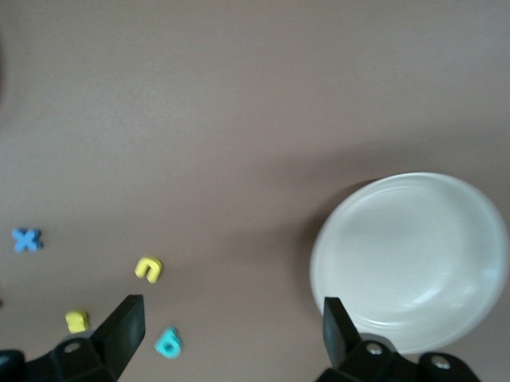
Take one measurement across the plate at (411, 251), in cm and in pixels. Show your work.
True size: about 18.9 cm
Opposite edges: (374, 333), (453, 177)
Size in pixels = sqrt((453 - 374)^2 + (333 - 177)^2) = 175 px
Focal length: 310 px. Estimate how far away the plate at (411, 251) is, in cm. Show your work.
Distance from the camera = focal length * true size / size in pixels = 310 * 18.9 / 175 = 33.5 cm
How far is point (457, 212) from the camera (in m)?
0.320
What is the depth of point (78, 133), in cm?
31.8
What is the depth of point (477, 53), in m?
0.300
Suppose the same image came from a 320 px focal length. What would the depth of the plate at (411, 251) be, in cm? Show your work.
Distance from the camera = focal length * true size / size in pixels = 320 * 18.9 / 175 = 34.6 cm
